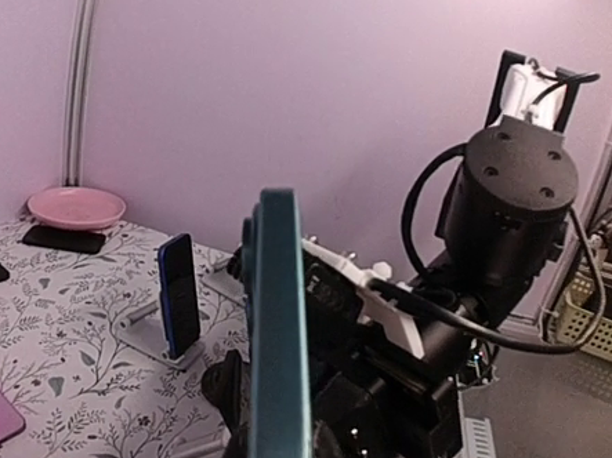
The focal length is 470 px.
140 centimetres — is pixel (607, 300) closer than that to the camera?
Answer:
yes
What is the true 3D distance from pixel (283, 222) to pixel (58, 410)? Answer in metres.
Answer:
0.481 metres
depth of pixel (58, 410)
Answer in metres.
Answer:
0.441 metres
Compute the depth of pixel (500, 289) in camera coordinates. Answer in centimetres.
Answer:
23.0 centimetres
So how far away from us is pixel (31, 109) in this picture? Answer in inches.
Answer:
30.0 inches
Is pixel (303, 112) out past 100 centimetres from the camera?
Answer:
no
